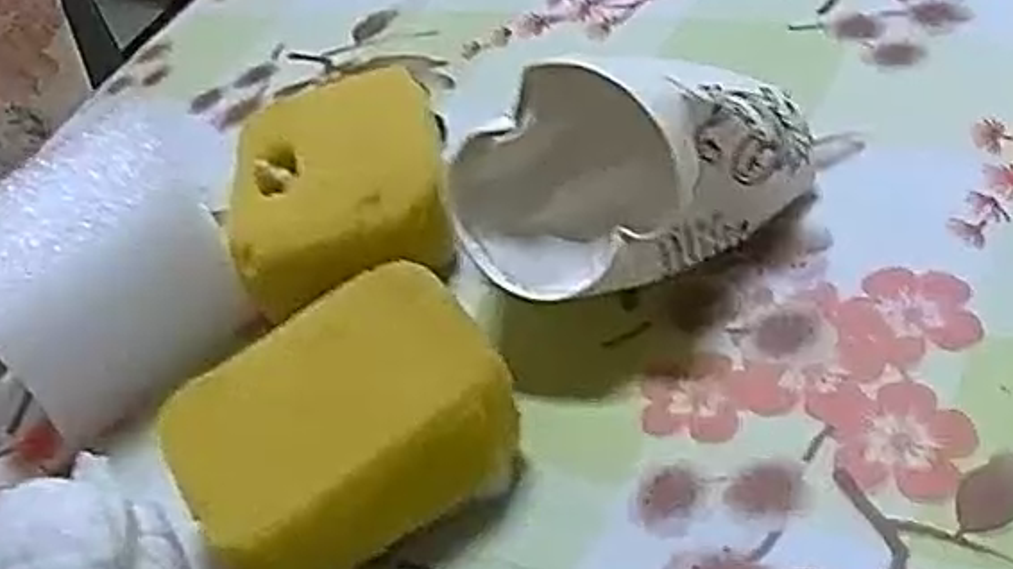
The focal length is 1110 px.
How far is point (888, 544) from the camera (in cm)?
19.7
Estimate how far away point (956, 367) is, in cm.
22.1
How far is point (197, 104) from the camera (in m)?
0.362
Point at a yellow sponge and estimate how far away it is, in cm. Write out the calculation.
Location: (351, 424)
Edge pixels: (199, 521), (487, 340)
Apparent span = sqrt((487 - 199)**2 + (521 - 340)**2) = 340 px
Actual span ~ 6.5 cm
Distance = focal length * actual span / apparent span = 1110 * 6.5 / 340 = 21.2 cm
